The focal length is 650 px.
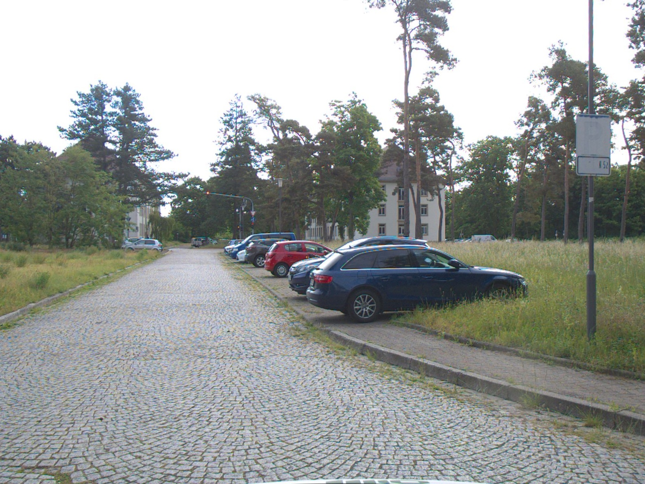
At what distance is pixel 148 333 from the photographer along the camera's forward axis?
1137cm

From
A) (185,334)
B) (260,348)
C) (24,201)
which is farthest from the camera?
(24,201)

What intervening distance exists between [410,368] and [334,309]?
4.27 m

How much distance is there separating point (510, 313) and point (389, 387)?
359 cm

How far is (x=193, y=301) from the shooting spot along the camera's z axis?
16.8 m

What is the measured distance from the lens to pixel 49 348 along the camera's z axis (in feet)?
32.9

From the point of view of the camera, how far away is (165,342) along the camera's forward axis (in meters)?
10.4

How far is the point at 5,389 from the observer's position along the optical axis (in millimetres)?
7103

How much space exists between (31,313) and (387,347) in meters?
9.45

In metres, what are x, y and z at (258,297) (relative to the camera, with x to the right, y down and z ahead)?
(-1.84, 1.52, 18.82)

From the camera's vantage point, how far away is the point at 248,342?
10.4 m

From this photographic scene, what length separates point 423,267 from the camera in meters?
12.8

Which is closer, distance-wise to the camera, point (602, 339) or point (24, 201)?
point (602, 339)

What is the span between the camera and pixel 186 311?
1468cm

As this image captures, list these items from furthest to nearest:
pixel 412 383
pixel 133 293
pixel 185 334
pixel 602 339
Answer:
pixel 133 293, pixel 185 334, pixel 602 339, pixel 412 383

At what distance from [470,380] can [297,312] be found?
810 cm

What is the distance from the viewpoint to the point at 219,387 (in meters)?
7.05

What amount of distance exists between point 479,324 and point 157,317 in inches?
276

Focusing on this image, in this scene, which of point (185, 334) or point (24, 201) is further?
point (24, 201)

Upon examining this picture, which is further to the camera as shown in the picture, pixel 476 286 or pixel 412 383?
pixel 476 286

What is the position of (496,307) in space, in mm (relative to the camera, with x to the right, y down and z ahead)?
(2912, 1040, 10816)

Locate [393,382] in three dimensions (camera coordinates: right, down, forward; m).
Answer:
(0.81, 1.53, 7.39)

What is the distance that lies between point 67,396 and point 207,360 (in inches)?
86.4
